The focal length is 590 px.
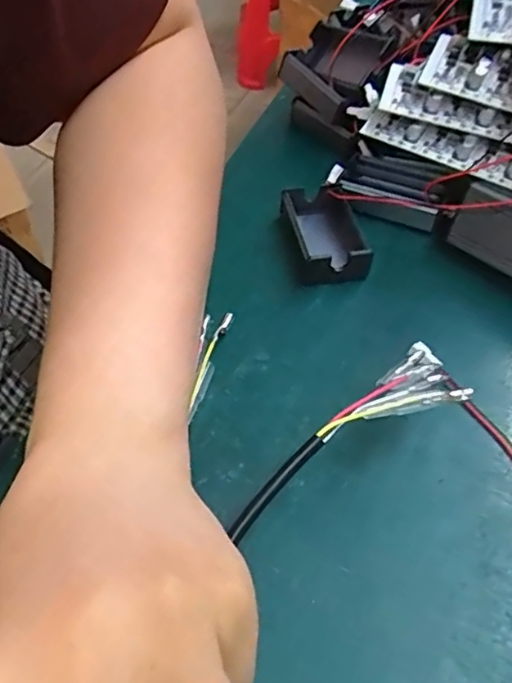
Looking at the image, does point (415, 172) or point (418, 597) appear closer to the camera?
point (418, 597)

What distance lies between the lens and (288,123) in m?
0.358

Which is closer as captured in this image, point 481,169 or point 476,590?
point 476,590

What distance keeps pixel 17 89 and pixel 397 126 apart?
171 mm

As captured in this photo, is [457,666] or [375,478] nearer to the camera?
[457,666]

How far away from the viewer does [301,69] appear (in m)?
0.329

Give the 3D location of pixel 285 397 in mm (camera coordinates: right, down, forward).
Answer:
(11, 22, 230)

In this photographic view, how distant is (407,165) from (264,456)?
0.166 meters

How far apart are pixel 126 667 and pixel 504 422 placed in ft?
0.553

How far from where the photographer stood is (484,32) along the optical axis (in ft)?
0.892

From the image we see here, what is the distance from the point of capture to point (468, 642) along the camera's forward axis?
0.577ft

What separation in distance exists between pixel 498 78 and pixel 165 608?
26.6 cm

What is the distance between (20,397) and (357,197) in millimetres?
185

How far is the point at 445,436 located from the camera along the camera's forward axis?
220 mm

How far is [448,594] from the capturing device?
18.5cm

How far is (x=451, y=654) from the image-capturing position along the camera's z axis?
17.4cm

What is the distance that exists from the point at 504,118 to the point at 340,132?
0.285 feet

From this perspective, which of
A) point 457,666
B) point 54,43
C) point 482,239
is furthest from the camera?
point 482,239

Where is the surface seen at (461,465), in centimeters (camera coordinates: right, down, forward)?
(7.1, 4.3, 21.3)

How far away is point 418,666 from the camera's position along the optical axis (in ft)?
0.564

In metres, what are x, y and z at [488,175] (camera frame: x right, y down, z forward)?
(0.104, -0.075, 0.274)

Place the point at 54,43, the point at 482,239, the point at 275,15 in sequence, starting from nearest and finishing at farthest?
the point at 54,43 < the point at 482,239 < the point at 275,15

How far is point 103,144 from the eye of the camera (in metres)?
0.221
